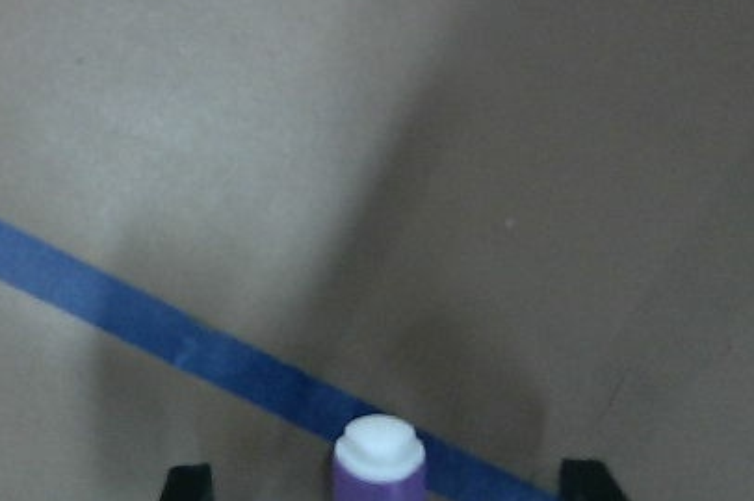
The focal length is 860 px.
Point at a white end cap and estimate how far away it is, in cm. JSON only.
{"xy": [379, 451], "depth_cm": 14.7}
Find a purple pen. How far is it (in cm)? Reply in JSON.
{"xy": [379, 488], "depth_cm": 14.6}
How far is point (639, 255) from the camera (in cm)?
14.7
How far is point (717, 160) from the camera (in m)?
0.143
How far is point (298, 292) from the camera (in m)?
0.150
